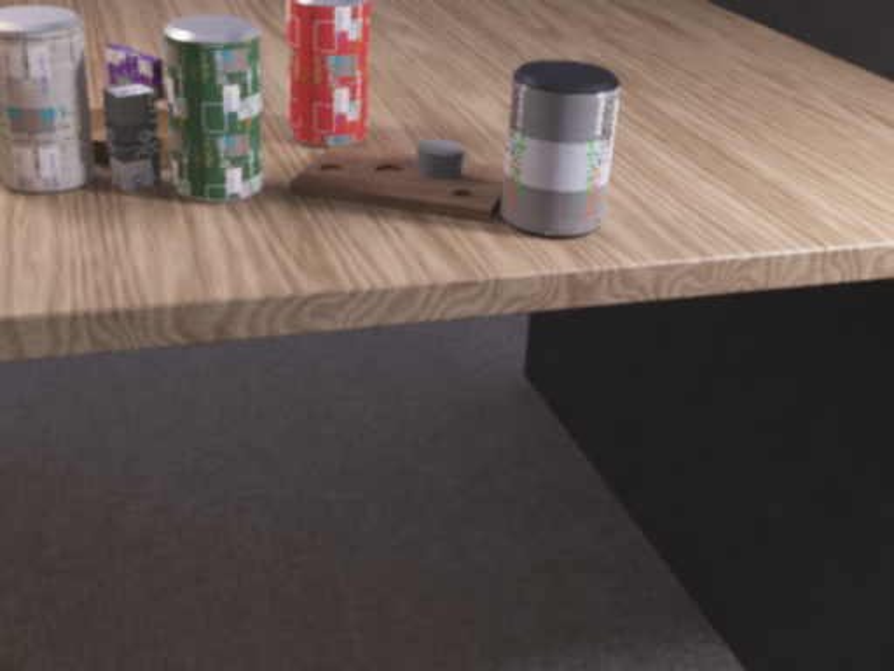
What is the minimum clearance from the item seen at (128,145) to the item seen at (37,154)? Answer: approximately 1 centimeter
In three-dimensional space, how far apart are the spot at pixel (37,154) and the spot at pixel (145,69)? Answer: approximately 25 centimeters
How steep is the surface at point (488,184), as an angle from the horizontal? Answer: approximately 0°
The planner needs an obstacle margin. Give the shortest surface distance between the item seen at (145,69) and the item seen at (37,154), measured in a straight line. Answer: approximately 18 centimeters
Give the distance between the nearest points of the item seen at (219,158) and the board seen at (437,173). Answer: approximately 2 centimeters
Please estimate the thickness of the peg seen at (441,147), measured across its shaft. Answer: approximately 4 centimeters
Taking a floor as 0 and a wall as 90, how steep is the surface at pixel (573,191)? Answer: approximately 90°
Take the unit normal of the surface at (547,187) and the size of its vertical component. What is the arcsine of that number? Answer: approximately 0°
